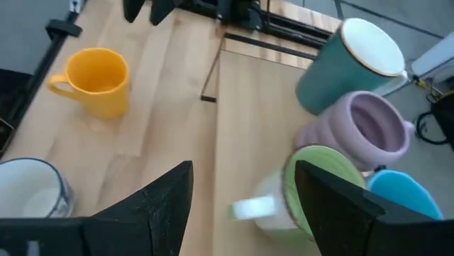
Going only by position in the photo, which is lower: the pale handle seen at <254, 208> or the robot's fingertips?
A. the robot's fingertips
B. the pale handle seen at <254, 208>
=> B
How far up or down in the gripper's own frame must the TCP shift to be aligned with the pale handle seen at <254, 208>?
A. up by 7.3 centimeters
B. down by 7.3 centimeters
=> B
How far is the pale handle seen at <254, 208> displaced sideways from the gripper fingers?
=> right by 1.3 centimeters
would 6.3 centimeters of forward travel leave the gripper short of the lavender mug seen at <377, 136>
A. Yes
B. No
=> A
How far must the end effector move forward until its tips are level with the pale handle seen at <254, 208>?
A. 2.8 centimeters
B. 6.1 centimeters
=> B
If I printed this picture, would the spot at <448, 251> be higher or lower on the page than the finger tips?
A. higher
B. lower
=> B
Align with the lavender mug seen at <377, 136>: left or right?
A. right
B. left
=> A
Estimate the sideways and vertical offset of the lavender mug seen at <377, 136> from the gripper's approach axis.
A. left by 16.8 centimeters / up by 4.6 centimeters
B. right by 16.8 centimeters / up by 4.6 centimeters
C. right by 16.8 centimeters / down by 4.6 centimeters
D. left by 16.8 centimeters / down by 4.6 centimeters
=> C
